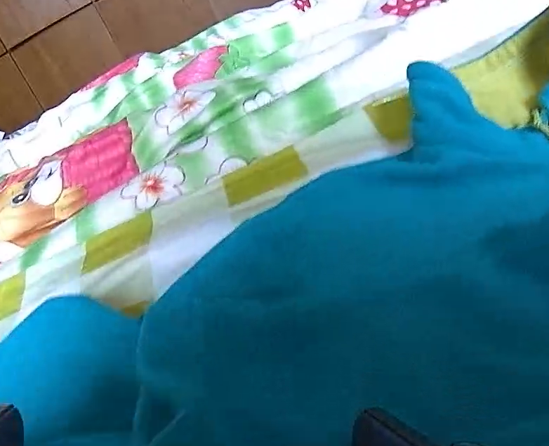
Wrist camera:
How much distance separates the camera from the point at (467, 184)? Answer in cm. Looks like 25.0 centimeters.
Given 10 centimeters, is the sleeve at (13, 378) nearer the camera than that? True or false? False.
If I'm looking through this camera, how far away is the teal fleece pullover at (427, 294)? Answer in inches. Looks like 7.7 inches.
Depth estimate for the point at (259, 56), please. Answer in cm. It's roughly 63.8 centimeters from the lens.
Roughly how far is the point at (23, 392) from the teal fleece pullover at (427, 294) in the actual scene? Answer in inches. That's roughly 7.1 inches.
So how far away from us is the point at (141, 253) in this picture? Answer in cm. It's 33.3 centimeters away.
